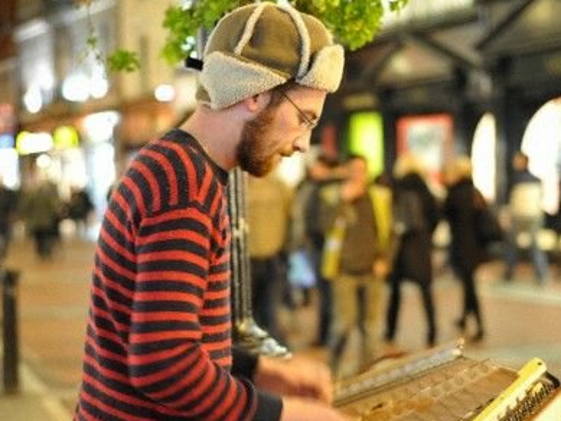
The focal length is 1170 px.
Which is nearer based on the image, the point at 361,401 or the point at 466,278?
the point at 361,401

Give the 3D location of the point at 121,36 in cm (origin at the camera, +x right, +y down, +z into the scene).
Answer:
(-549, -601, 4056)

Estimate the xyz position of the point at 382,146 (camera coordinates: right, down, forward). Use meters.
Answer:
(2.17, -1.36, 24.69)

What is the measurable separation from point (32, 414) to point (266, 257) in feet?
9.48

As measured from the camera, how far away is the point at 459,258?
1189 centimetres

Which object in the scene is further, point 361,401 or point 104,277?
point 361,401

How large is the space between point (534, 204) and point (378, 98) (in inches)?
284

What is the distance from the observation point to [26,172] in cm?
5097

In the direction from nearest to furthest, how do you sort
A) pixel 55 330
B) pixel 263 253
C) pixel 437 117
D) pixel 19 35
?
1. pixel 263 253
2. pixel 55 330
3. pixel 437 117
4. pixel 19 35

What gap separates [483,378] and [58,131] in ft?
138

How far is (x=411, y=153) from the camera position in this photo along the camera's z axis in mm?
12495

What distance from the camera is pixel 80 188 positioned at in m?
37.4

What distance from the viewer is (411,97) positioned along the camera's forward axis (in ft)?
77.4

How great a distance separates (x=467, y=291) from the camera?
11805 millimetres

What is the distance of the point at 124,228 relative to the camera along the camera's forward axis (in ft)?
7.62

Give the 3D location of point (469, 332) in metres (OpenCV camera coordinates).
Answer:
(2.07, 1.34, 12.72)

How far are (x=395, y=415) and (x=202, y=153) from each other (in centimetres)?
88

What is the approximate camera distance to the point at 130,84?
42.4m

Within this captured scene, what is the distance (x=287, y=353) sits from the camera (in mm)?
4683

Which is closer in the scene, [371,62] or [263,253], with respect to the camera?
[263,253]

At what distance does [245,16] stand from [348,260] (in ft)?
25.9

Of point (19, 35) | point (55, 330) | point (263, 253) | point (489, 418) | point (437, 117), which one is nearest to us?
point (489, 418)

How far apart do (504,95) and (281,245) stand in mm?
10256
